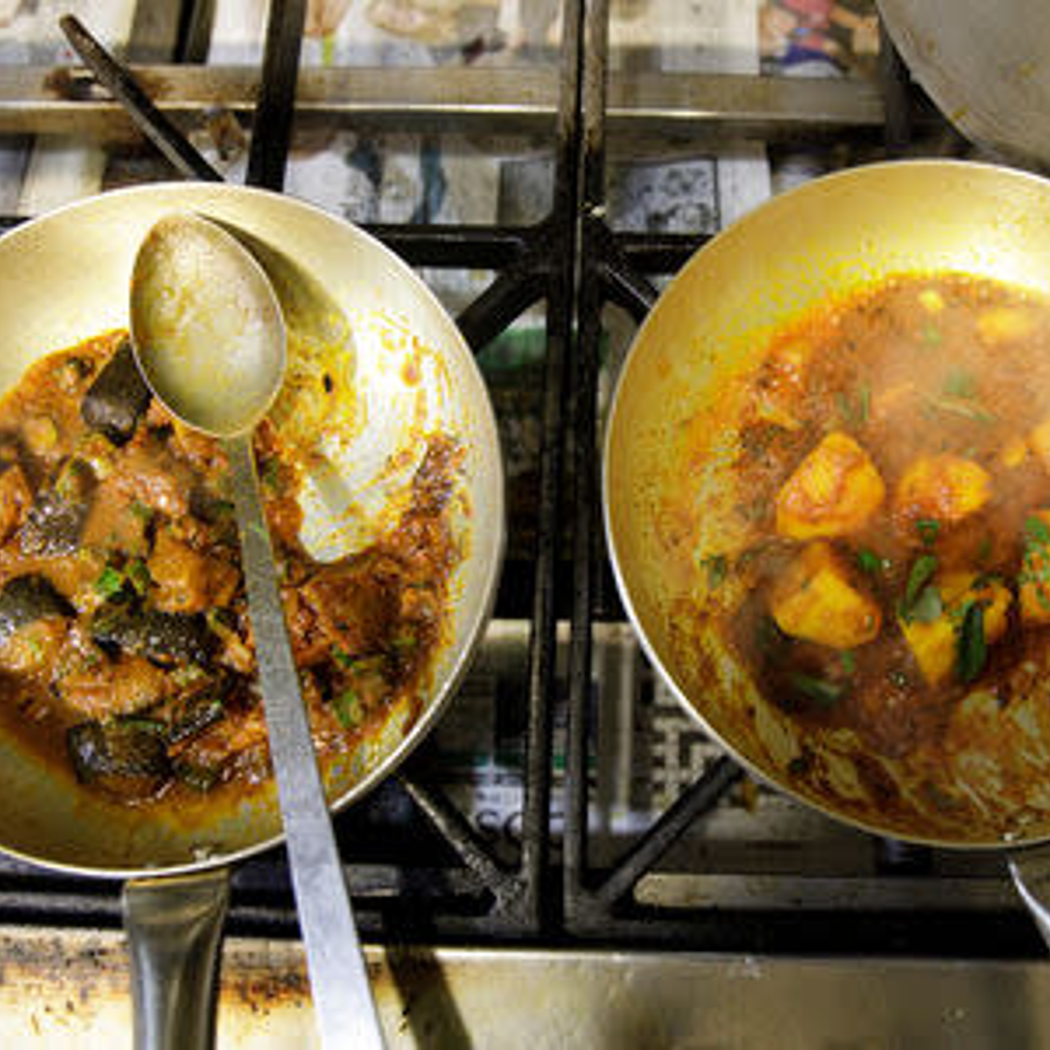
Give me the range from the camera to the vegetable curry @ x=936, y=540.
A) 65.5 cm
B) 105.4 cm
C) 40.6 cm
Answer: C
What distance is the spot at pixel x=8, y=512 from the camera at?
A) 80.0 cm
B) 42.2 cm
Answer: B
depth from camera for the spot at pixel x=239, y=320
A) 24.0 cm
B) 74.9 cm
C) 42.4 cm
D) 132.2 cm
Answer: C
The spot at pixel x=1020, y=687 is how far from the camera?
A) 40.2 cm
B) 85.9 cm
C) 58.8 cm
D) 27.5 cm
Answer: A
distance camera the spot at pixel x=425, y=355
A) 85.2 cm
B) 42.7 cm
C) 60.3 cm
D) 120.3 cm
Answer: B
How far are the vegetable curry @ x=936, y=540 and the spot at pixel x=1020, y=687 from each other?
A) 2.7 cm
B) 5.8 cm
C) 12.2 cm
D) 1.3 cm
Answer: B
